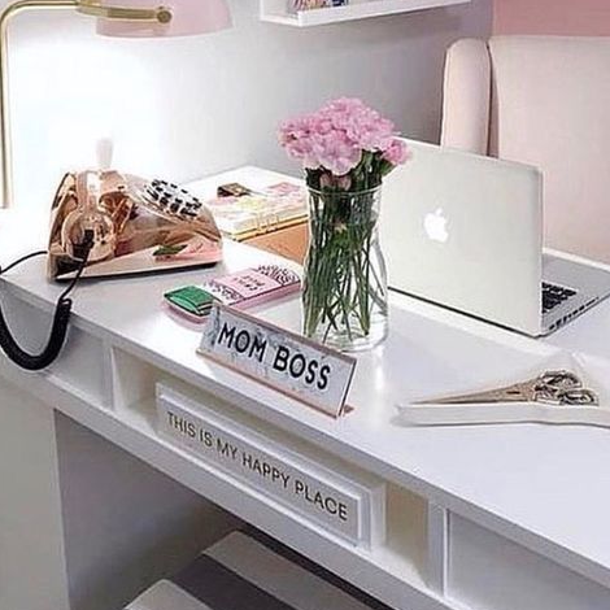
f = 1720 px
Q1. What is the depth value of the laptop? Use centimeters. Reply in plain English.
A1. Around 213 centimetres.

Q2. What is the depth value of the pink flower bouquet at (345, 219)? Use centimeters. Reply in plain English.
A2. Around 202 centimetres.

Q3. What is the depth value of the gold desk lamp? Use centimeters. Reply in plain English.
A3. Around 230 centimetres.

Q4. Could you tell me how long the pink flower bouquet at (345, 219) is in the real world? Use centimeters. Reply in plain English.
A4. Roughly 30 centimetres at its longest.

